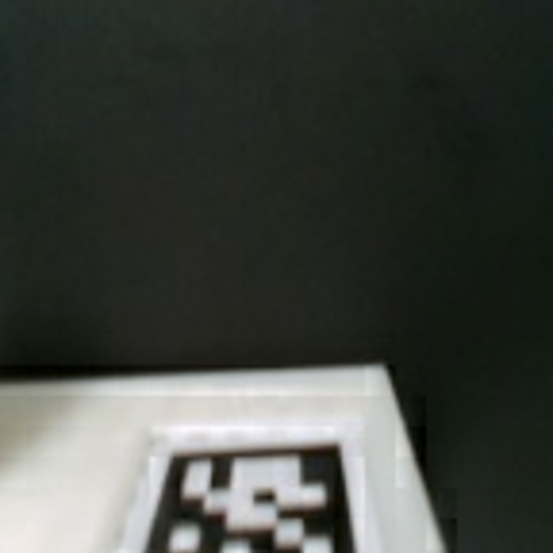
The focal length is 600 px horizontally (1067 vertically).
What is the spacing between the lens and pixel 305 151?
88mm

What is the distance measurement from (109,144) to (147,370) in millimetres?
20

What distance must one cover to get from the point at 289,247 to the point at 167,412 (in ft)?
0.074

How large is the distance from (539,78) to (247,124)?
0.043 metres

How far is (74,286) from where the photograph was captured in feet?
0.299

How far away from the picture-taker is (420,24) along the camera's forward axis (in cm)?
8.6

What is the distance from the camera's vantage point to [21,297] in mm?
91

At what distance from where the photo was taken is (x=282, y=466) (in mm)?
72

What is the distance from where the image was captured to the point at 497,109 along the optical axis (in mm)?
87

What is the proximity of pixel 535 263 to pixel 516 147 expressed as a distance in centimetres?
1.0

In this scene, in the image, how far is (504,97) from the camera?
0.087 meters

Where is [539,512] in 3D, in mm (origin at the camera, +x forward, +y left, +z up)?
(95, -42, -21)

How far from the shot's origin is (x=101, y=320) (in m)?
0.091

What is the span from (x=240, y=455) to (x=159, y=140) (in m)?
0.030

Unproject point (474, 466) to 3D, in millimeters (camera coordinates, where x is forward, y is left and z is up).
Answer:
(94, -31, -17)

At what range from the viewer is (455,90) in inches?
3.43

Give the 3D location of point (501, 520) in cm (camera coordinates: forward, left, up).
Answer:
(9.5, -3.6, -2.2)

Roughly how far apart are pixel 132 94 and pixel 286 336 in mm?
30
